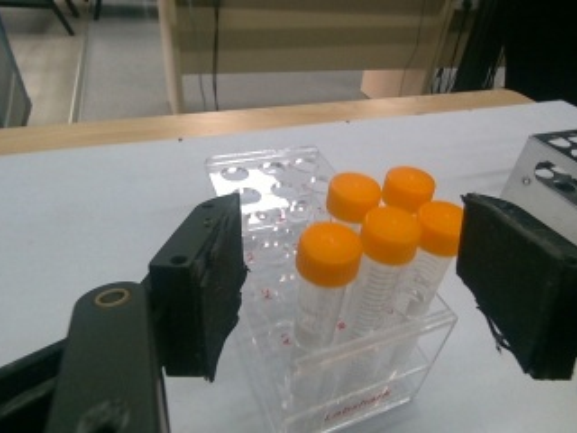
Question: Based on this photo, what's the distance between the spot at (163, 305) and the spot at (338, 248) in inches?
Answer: 2.6 inches

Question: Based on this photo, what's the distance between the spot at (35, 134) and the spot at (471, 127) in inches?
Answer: 20.4 inches

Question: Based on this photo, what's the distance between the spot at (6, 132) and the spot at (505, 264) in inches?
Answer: 20.1 inches

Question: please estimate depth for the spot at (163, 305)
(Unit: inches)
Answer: Depth: 2.8 inches.

